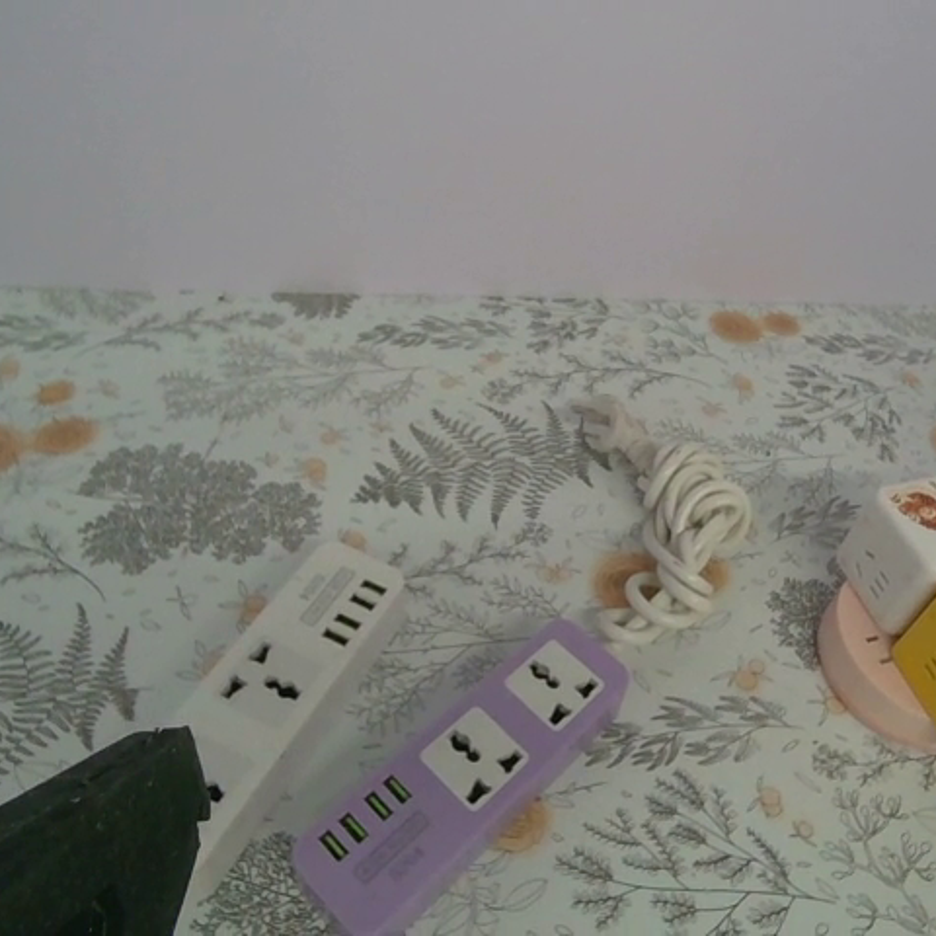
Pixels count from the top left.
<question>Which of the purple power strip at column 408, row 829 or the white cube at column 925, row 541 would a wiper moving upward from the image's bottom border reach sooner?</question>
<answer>the purple power strip</answer>
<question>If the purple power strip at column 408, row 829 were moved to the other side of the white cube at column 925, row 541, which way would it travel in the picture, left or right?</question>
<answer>right</answer>
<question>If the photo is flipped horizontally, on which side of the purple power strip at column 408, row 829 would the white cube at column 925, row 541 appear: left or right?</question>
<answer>left</answer>
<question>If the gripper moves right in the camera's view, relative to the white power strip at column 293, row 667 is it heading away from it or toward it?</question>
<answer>away from it</answer>
